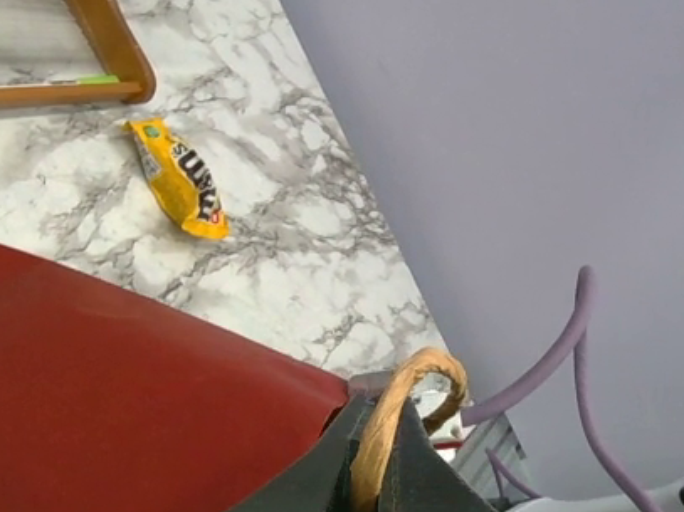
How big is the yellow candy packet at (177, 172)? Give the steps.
Physical span ≈ 11.5 cm
Opposite edges: (155, 118), (203, 237)
Span in the image = √((203 − 155)² + (237 − 118)²) = 128 px
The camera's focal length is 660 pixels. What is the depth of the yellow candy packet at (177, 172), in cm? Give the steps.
Distance = focal length × physical span ÷ span in the image = 660 × 11.5 ÷ 128 = 59.3 cm
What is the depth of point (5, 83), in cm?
49.3
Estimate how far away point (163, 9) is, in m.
0.67
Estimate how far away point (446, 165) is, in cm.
87.7
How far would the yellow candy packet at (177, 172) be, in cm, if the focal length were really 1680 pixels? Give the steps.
Distance = focal length × physical span ÷ span in the image = 1680 × 11.5 ÷ 128 = 150.9 cm
